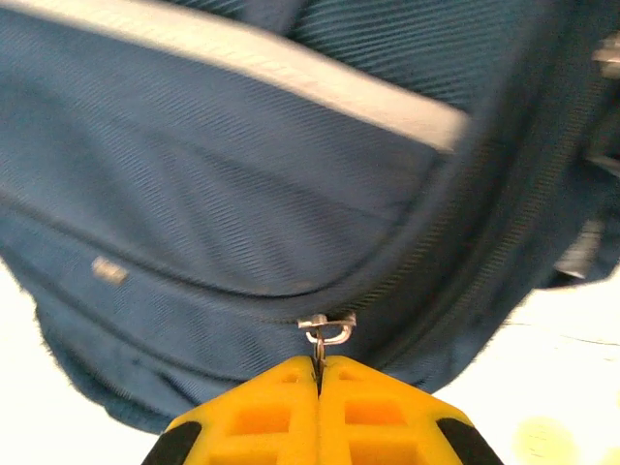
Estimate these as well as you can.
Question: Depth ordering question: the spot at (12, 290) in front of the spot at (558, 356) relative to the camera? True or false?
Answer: false

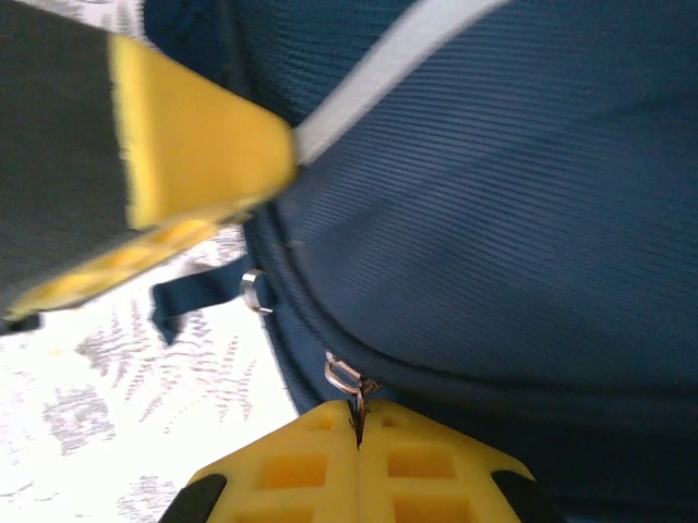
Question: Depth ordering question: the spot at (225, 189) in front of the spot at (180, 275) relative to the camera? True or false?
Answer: true

